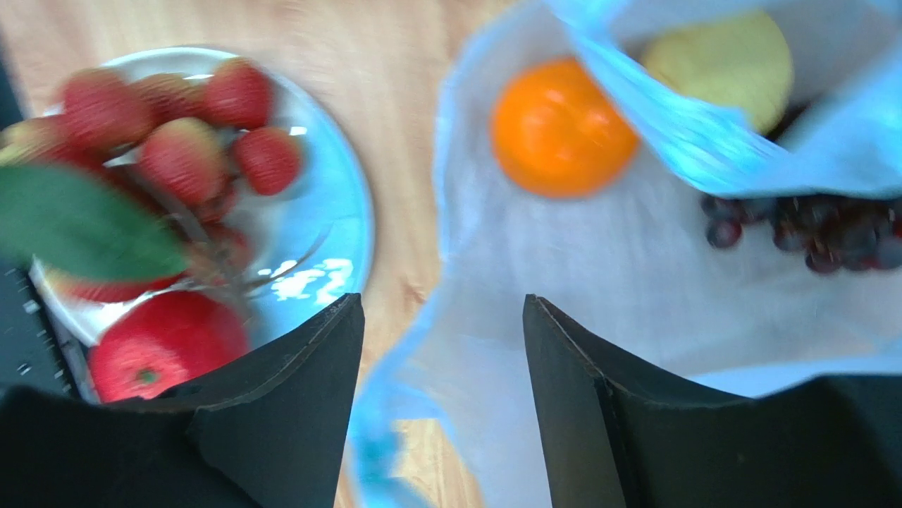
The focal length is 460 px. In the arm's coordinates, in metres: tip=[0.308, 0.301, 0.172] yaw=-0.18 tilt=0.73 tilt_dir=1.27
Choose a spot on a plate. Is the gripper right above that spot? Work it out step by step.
Plate: at (338, 201)
Spot straight below the gripper: (423, 243)
Gap right in the image ≈ -0.053 m
Gap up in the image ≈ 0.029 m
Image right, in the arm's axes = (cos(yaw), sin(yaw)) = (cos(-0.18), sin(-0.18)) = (0.984, -0.179)
Image up, in the arm's axes = (-sin(yaw), cos(yaw)) = (0.179, 0.984)
Move = gap right × image right + gap up × image up = -0.053 × (0.984, -0.179) + 0.029 × (0.179, 0.984) = (-0.047, 0.038) m
Target = tip + move = (0.308, 0.301) + (-0.047, 0.038) = (0.261, 0.339) m
Length of the move = √((-0.047)² + 0.038²) = 0.060 m
Lined up (within 0.02 m)? 0.060 ≥ 0.02, so no
